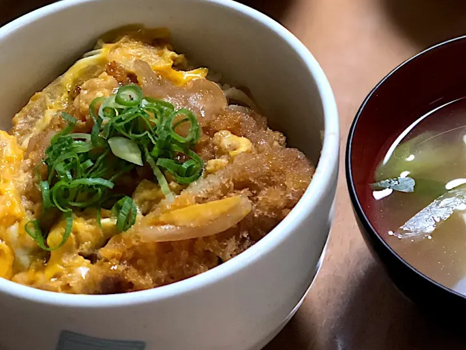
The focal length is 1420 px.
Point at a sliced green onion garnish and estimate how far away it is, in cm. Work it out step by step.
Position in the image: (116, 157)
Opposite edges: (26, 227), (189, 112)
Size in the image = √((189 − 26)² + (227 − 112)²) = 199 px
Actual size ≈ 7.2 cm
Distance from the camera = focal length × actual size / size in the image = 1420 × 7.2 / 199 = 51.4 cm
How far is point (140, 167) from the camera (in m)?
0.514
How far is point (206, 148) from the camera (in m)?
0.523
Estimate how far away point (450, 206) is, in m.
0.535
